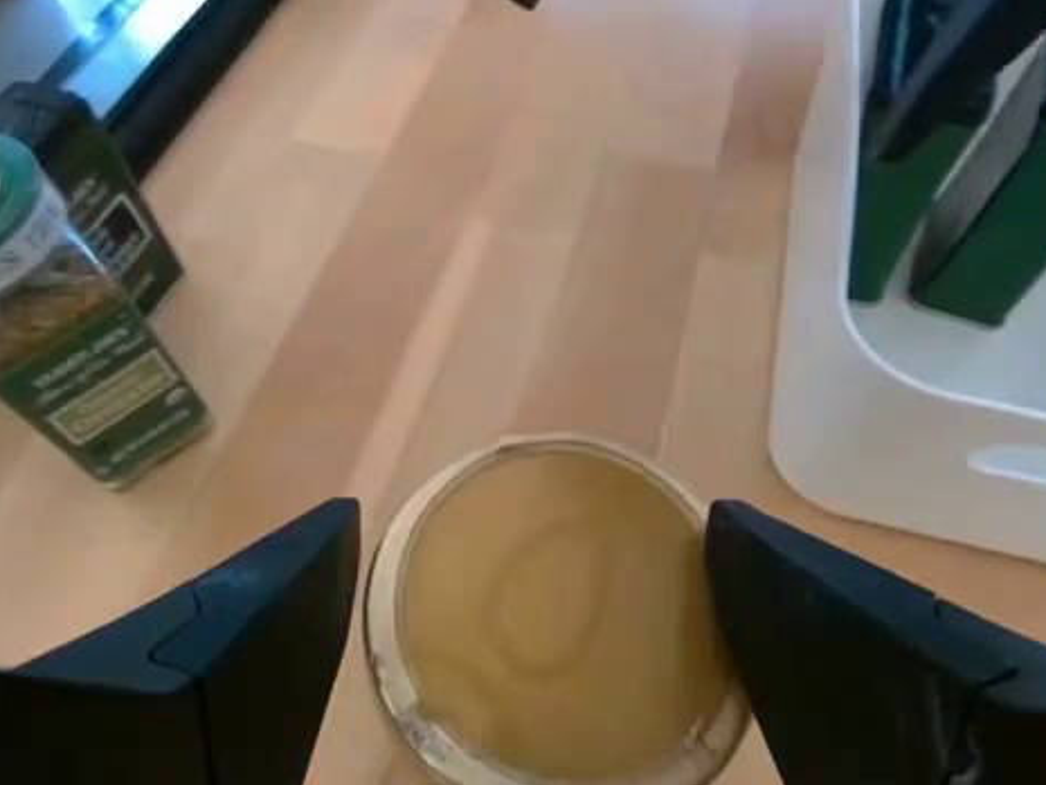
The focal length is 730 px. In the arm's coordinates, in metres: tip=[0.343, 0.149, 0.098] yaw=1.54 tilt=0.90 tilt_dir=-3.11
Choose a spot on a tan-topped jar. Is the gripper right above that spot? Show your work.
Tan-topped jar: pixel (547, 594)
Going straight down, the gripper lands at: (537, 538)
Error right in the picture ≈ 0.001 m
Error up in the picture ≈ -0.009 m
Picture right, in the arm's axes = (cos(yaw), sin(yaw)) = (cos(1.54), sin(1.54)) = (0.031, 1.000)
Picture up, in the arm's axes = (-sin(yaw), cos(yaw)) = (-1.000, 0.031)
Move = error right * picture right + error up * picture up = 0.001 * (0.031, 1.000) + (-0.009) * (-1.000, 0.031) = (0.009, 0.001) m
New position = tip + move = (0.343, 0.149) + (0.009, 0.001) = (0.352, 0.150) m
Length of the move = sqrt(0.009^2 + 0.001^2) = 0.009 m
Lined up (within 0.02 m)? 0.009 < 0.02, so yes
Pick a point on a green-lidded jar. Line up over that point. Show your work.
Green-lidded jar: pixel (25, 309)
Going straight down, the gripper lands at: (537, 538)
Error right in the picture ≈ -0.120 m
Error up in the picture ≈ 0.071 m
Picture right, in the arm's axes = (cos(yaw), sin(yaw)) = (cos(1.54), sin(1.54)) = (0.031, 1.000)
Picture up, in the arm's axes = (-sin(yaw), cos(yaw)) = (-1.000, 0.031)
Move = error right * picture right + error up * picture up = -0.120 * (0.031, 1.000) + 0.071 * (-1.000, 0.031) = (-0.075, -0.118) m
New position = tip + move = (0.343, 0.149) + (-0.075, -0.118) = (0.268, 0.031) m
Length of the move = sqrt((-0.075)^2 + (-0.118)^2) = 0.140 m
Lined up already (within 0.02 m)? 0.140 >= 0.02, so no
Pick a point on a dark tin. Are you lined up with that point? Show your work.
Dark tin: pixel (82, 183)
Going straight down, the gripper lands at: (537, 538)
Error right in the picture ≈ -0.139 m
Error up in the picture ≈ 0.142 m
Picture right, in the arm's axes = (cos(yaw), sin(yaw)) = (cos(1.54), sin(1.54)) = (0.031, 1.000)
Picture up, in the arm's axes = (-sin(yaw), cos(yaw)) = (-1.000, 0.031)
Move = error right * picture right + error up * picture up = -0.139 * (0.031, 1.000) + 0.142 * (-1.000, 0.031) = (-0.146, -0.135) m
New position = tip + move = (0.343, 0.149) + (-0.146, -0.135) = (0.197, 0.014) m
Length of the move = sqrt((-0.146)^2 + (-0.135)^2) = 0.199 m
Lined up (within 0.02 m)? 0.199 >= 0.02, so no
